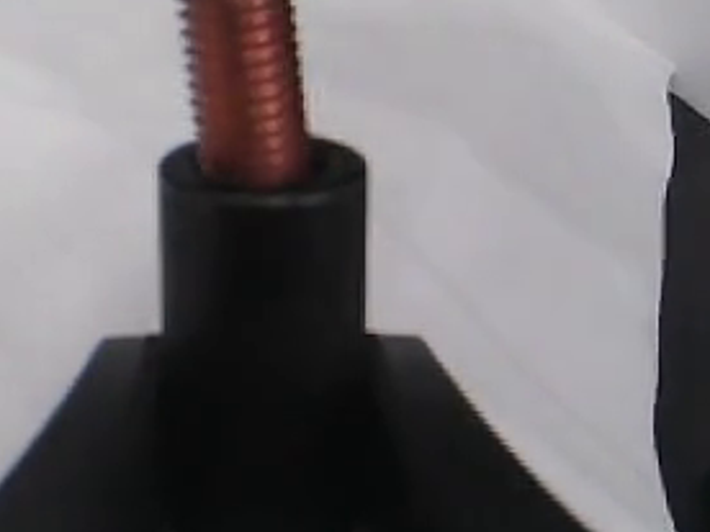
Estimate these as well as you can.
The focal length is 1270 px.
<question>Report the point-to-point distance between pixel (86, 209) and pixel (245, 433).
[A] 29 cm
[B] 50 cm</question>
<answer>A</answer>
<question>is pixel (626, 348) further away than 80 cm from cam
[A] No
[B] Yes</question>
<answer>A</answer>
<question>Quick one: depth of the black sleeve at (266, 343)?
[A] 11 cm
[B] 6 cm</question>
<answer>A</answer>
<question>Tell me the distance from the camera to pixel (361, 19).
[A] 56 cm
[B] 93 cm
[C] 152 cm</question>
<answer>A</answer>
<question>Tell me the distance between pixel (361, 19) and pixel (199, 402).
[A] 33 cm
[B] 47 cm</question>
<answer>B</answer>
<question>Which is the more distant of pixel (114, 109) and pixel (387, 358)?
[A] pixel (114, 109)
[B] pixel (387, 358)</question>
<answer>A</answer>
